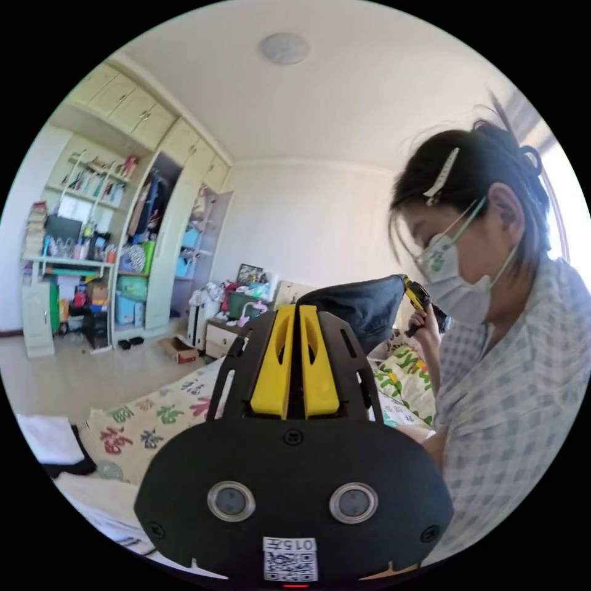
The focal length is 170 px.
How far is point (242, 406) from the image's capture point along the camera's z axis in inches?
2.33

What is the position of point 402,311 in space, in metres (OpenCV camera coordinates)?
(1.263, 0.113, 1.859)

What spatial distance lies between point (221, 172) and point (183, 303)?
2.215m

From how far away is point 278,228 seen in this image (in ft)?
7.092

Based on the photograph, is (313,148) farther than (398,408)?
Yes

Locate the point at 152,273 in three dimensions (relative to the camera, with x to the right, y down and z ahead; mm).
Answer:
(-1762, -339, 1612)

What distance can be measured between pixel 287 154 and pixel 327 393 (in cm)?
296.7

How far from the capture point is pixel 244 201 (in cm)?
224.1

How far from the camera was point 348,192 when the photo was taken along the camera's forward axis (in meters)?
1.955

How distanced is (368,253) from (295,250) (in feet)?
3.001

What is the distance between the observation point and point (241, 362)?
7.7 centimetres

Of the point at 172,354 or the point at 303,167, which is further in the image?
the point at 303,167

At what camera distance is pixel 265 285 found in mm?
1984

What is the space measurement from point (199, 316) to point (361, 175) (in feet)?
9.085

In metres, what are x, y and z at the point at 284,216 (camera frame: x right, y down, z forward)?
(-0.194, -1.144, 2.139)

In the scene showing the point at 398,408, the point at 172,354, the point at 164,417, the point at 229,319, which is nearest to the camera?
the point at 164,417

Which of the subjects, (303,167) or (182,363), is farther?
(303,167)

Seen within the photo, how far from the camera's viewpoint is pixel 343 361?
3.09 inches

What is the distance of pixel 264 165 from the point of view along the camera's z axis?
7.100 ft

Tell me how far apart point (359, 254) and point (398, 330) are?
1016 millimetres

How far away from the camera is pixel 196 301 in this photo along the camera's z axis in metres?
1.764

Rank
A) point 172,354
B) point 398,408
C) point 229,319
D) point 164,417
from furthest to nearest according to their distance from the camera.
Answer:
point 229,319, point 172,354, point 398,408, point 164,417

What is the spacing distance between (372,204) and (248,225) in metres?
1.720
